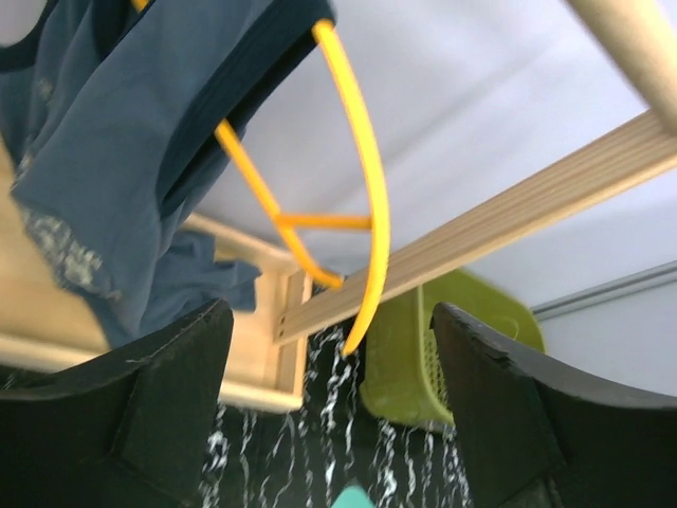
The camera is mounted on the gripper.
The surface at (504, 227) and the surface at (24, 115) sit about 42.5 centimetres from each other.
A straight line from the surface at (70, 160) to the surface at (441, 413) would be 53.9 centimetres long.
Of the two, the surface at (70, 160) and the surface at (441, 413), the farther is the surface at (441, 413).
In the comparison between the surface at (504, 227) and the surface at (402, 186), the closer to the camera is the surface at (504, 227).
The image puts the surface at (427, 75) at a depth of 42.0 centimetres.
The surface at (402, 186) lies at a distance from the surface at (427, 75) of about 17.8 centimetres.
The camera depth at the surface at (24, 115) is 34.7 centimetres.
